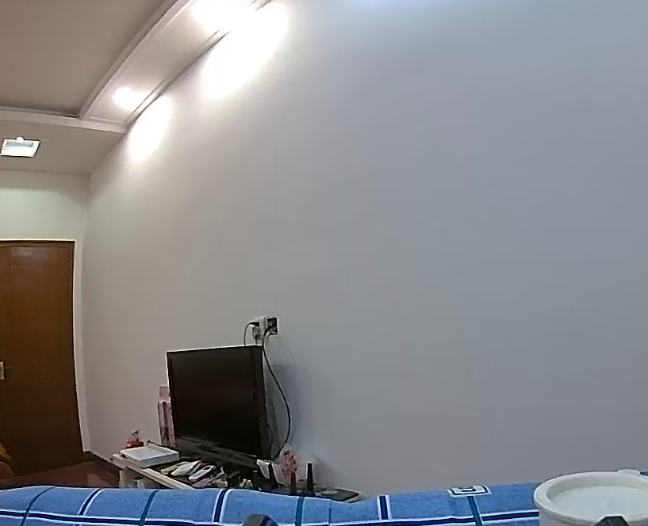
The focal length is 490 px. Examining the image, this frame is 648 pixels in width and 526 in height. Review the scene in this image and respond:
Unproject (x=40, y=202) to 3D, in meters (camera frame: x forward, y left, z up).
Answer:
(4.203, 2.784, 0.769)

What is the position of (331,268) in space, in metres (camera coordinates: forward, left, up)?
(1.797, -0.029, -0.022)

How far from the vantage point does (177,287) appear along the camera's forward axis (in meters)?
2.715

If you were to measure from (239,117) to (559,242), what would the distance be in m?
1.797

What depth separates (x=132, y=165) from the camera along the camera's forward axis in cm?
357.1

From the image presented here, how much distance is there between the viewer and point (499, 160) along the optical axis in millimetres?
1355

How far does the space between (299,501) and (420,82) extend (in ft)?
4.998

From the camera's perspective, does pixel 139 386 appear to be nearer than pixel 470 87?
No

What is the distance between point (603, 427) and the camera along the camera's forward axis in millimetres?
1016

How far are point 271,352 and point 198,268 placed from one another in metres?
0.792

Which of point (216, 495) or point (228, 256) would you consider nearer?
point (216, 495)

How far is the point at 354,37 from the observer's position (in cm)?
190.3

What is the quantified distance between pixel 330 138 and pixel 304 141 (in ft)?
0.523

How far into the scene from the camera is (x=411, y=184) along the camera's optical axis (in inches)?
62.30

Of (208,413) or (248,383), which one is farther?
(208,413)

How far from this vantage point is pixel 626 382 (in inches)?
39.10

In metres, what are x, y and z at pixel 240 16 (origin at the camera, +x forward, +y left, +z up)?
(2.668, 0.567, 1.515)

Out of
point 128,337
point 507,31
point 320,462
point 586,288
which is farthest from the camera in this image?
point 128,337

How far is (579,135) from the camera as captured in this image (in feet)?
3.852

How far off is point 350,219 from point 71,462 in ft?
12.420

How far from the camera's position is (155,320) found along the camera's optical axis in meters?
2.901

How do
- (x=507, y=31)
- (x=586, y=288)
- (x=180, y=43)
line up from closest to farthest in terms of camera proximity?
(x=586, y=288) → (x=507, y=31) → (x=180, y=43)

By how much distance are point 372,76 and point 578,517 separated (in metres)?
1.793
